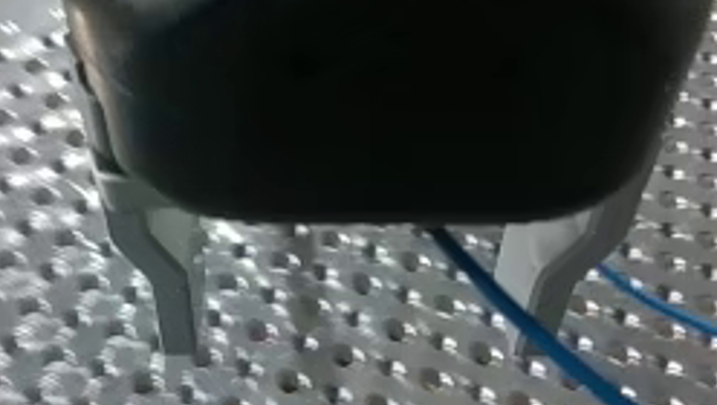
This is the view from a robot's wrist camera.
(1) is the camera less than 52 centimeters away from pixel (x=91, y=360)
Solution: yep
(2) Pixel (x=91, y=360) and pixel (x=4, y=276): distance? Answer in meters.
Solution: About 0.043 meters, straight-line.
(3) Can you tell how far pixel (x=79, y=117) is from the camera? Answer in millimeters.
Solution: Approximately 321 millimeters.
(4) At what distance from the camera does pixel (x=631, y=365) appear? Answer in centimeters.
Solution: Close to 28.6 centimeters.
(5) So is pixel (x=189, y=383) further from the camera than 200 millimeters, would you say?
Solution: yep
